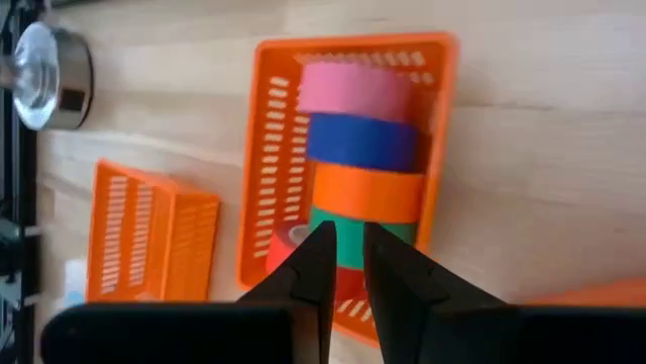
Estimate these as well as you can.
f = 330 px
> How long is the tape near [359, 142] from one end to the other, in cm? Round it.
approx. 6 cm
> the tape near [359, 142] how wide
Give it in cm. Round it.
approx. 2 cm
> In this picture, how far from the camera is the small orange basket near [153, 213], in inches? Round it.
approx. 13 in
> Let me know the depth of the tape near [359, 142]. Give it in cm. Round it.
approx. 16 cm
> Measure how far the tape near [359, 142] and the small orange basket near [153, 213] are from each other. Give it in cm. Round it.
approx. 26 cm
